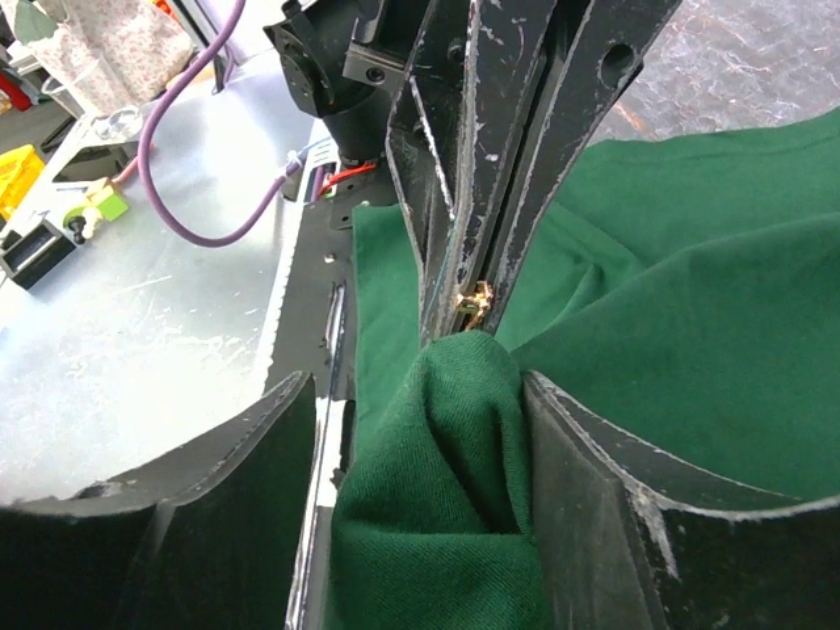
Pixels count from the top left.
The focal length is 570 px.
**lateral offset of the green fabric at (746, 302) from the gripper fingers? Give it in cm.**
The left/right gap between the gripper fingers and the green fabric at (746, 302) measures 16.1 cm right.

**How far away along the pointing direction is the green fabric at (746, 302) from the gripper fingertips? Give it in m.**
The gripper's remaining advance to be level with the green fabric at (746, 302) is 0.099 m.

